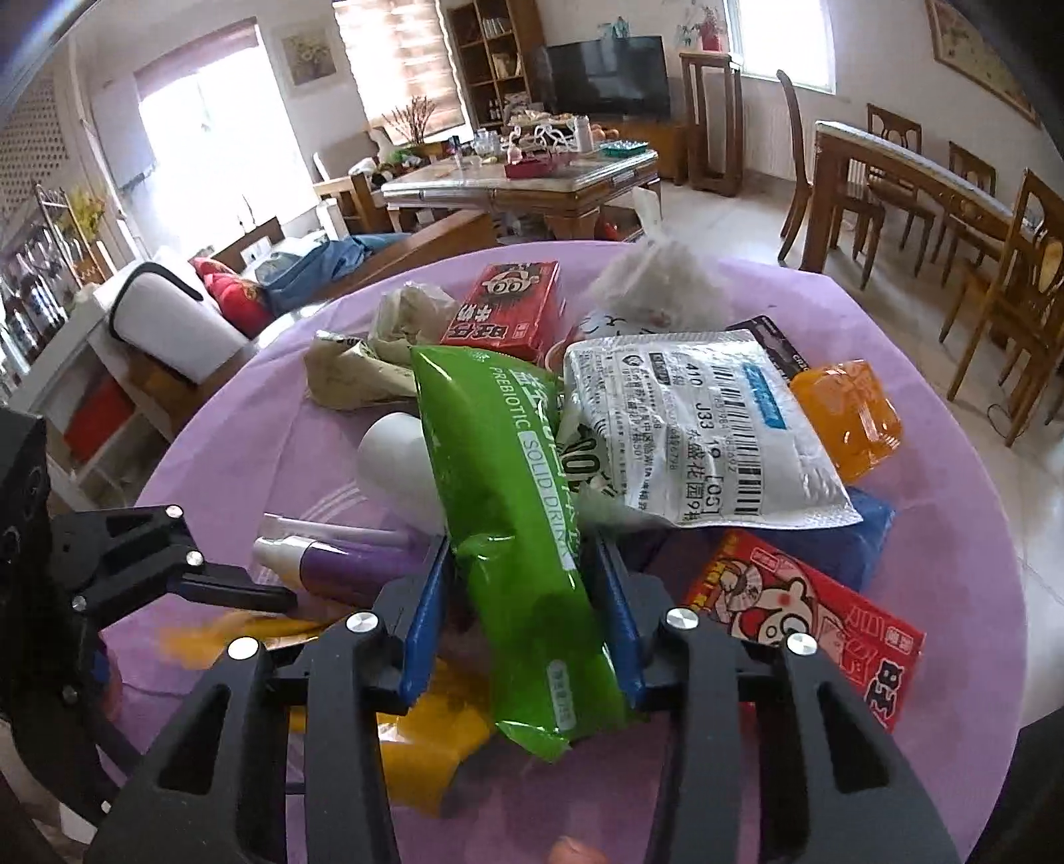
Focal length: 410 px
Prompt: If a sideways scanning beam hits the white barcode pouch seen at (681, 430) after the green drink pouch seen at (489, 409), is it travelling toward the right or left?
(a) left (b) right
Response: b

Prompt: Does nudging the green drink pouch seen at (489, 409) toward the left edge of the picture mean closing in on the white barcode pouch seen at (681, 430) sideways?
(a) no (b) yes
Response: a

Prompt: If the image were flipped top to bottom before planning, on which side, right or left, would the red milk box seen at (755, 613) appear?
(a) left (b) right
Response: b

